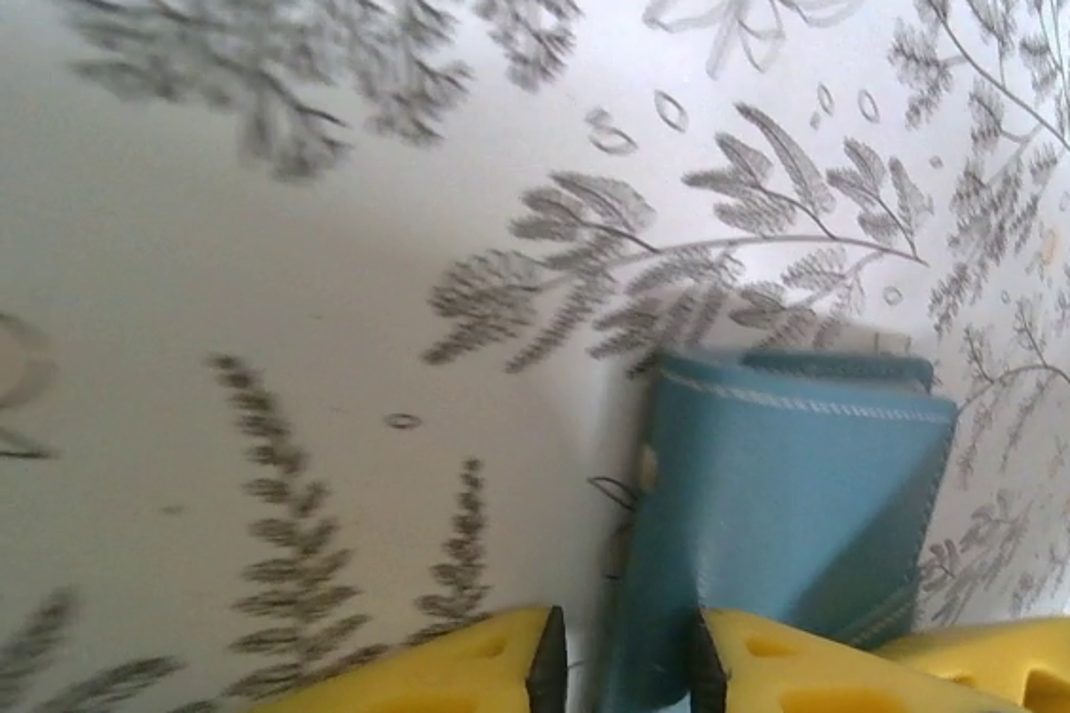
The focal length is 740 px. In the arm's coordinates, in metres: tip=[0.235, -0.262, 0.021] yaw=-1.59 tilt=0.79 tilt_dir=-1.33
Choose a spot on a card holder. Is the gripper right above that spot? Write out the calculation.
Card holder: pixel (797, 486)
Going straight down, the gripper lands at: (627, 641)
Error right in the image ≈ 0.025 m
Error up in the image ≈ 0.016 m
Image right, in the arm's axes = (cos(yaw), sin(yaw)) = (cos(-1.59), sin(-1.59)) = (-0.019, -1.000)
Image up, in the arm's axes = (-sin(yaw), cos(yaw)) = (1.000, -0.019)
Move = error right × image right + error up × image up = 0.025 × (-0.019, -1.000) + 0.016 × (1.000, -0.019) = (0.016, -0.025) m
Target = tip + move = (0.235, -0.262) + (0.016, -0.025) = (0.251, -0.287) m
Distance to move = √(0.016² + (-0.025)²) = 0.030 m
Lined up (within 0.02 m)? 0.030 ≥ 0.02, so no
